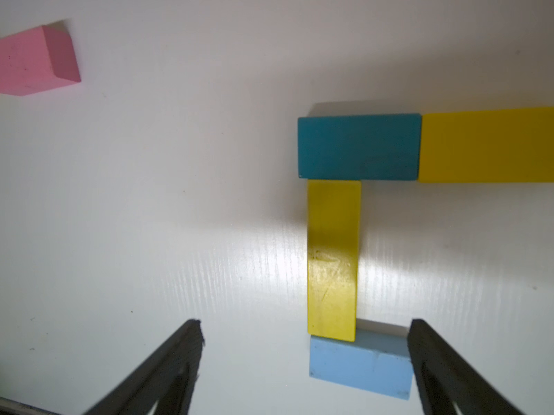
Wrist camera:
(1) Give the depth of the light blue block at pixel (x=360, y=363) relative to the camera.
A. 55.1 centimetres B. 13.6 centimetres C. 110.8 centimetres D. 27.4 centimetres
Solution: B.
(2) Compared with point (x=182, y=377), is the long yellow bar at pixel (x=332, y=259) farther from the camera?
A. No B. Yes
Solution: B.
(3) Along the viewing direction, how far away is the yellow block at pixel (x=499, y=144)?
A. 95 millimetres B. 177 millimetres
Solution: A.
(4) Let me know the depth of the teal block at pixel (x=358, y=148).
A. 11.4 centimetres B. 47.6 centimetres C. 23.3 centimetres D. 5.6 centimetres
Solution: A.
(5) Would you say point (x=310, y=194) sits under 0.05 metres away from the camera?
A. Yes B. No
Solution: B.
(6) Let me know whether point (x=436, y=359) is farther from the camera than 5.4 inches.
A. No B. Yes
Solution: A.
